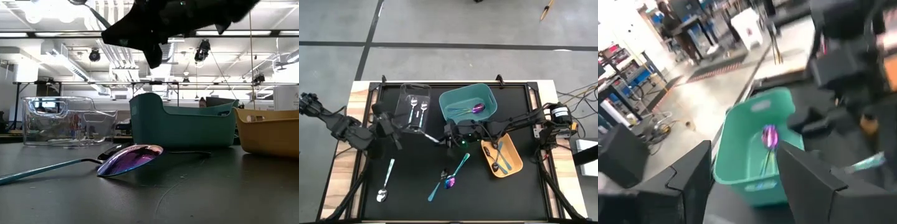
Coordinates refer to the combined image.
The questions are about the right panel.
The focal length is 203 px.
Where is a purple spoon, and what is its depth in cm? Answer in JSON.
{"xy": [770, 135], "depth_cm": 55.3}
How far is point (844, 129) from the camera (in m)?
0.224
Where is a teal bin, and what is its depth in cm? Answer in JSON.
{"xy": [755, 155], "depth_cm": 56.2}
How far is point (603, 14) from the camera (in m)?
4.330
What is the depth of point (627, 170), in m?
2.251
